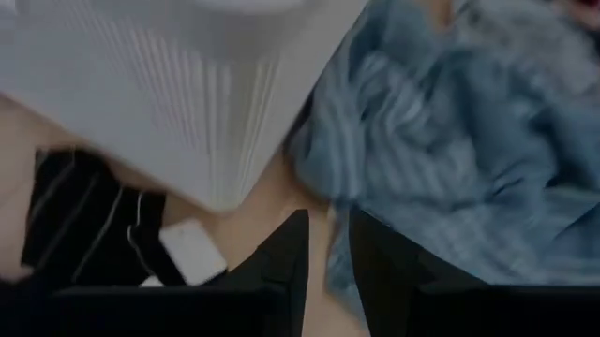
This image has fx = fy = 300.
(1) How far forward of the tool tip is the grey garment at pixel (438, 139), along the tool axis in centimeters?
Solution: roughly 21.7cm
(2) Does the end effector need a leftward or rightward shift to align with the grey garment at pixel (438, 139)?
Solution: right
